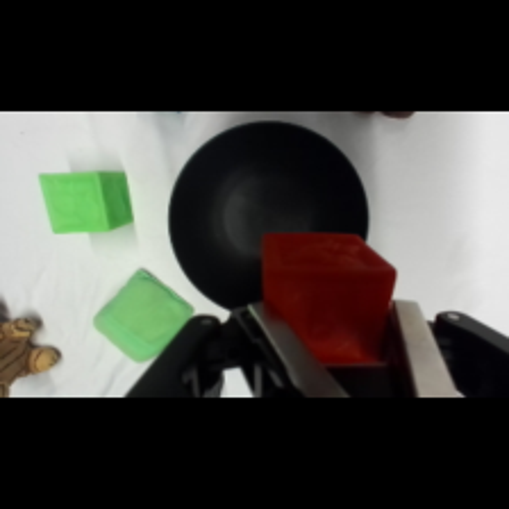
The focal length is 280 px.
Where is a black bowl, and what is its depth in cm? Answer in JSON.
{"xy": [253, 180], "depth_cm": 28.8}
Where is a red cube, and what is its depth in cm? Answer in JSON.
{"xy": [335, 291], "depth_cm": 10.8}
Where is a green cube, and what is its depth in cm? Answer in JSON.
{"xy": [94, 203], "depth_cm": 25.7}
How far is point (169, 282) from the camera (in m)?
0.326
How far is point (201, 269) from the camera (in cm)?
27.1
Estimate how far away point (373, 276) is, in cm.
10.6
